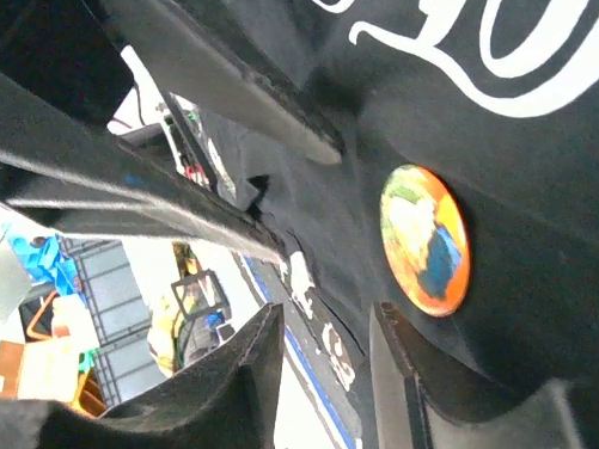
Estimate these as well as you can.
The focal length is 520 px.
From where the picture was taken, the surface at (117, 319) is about 263 cm away.
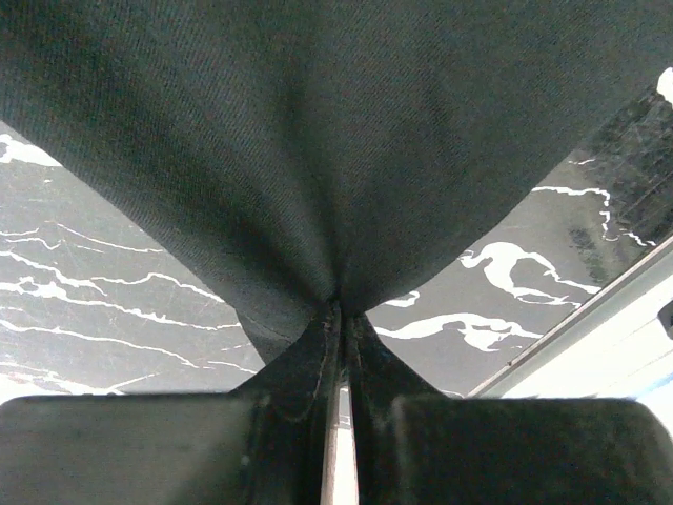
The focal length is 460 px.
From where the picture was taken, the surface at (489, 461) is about 3 cm away.
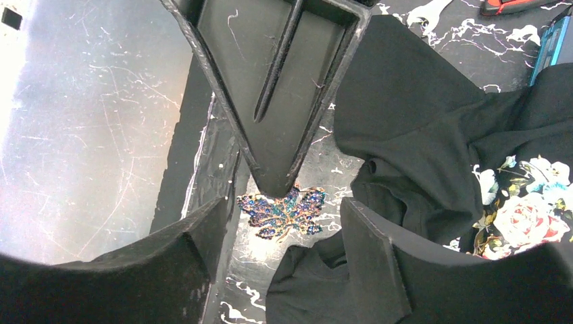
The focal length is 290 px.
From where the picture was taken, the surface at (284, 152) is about 12 cm away.
